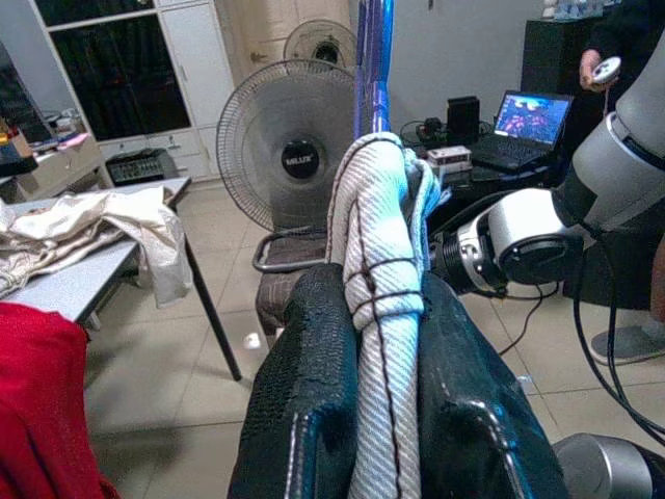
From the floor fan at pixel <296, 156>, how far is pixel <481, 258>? ~76 centimetres
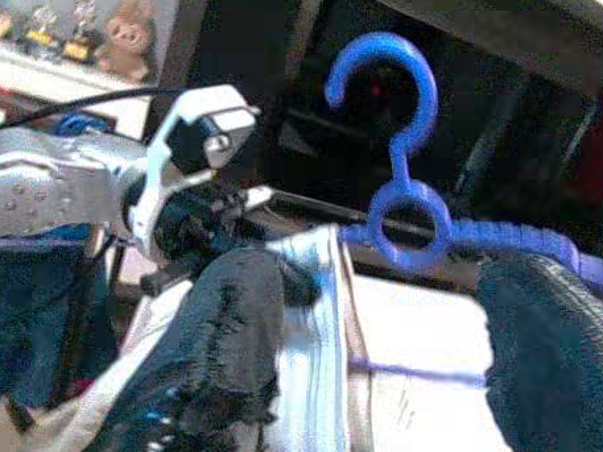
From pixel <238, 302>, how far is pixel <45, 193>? ~31 centimetres
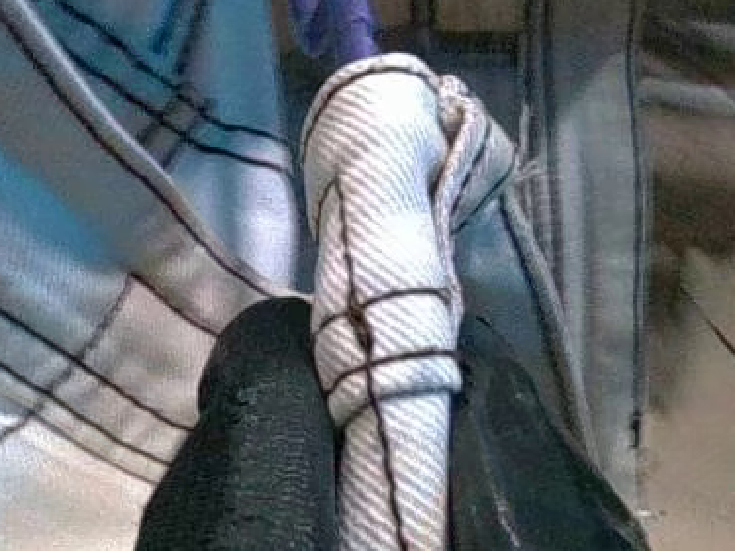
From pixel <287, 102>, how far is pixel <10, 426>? ~6 centimetres
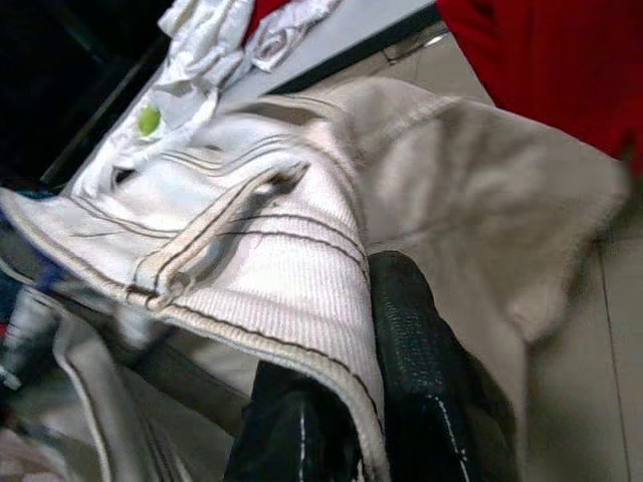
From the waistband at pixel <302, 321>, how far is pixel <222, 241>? ~3 centimetres
